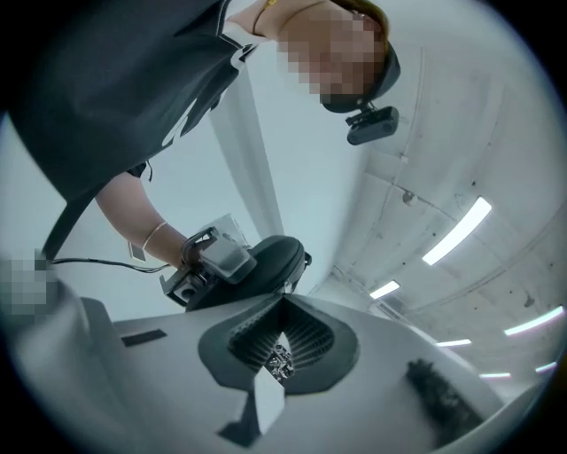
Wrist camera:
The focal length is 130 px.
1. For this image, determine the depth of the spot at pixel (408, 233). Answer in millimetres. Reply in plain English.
In camera coordinates, the spot at pixel (408, 233) has a depth of 1887 millimetres.
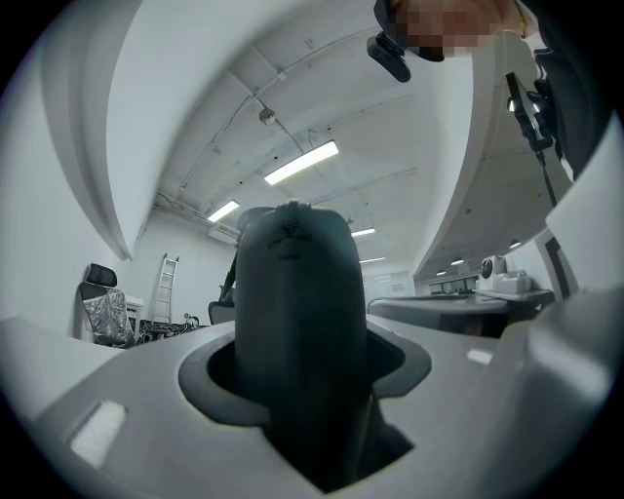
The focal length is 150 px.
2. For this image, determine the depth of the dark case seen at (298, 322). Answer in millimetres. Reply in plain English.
In camera coordinates, the dark case seen at (298, 322) has a depth of 64 millimetres.
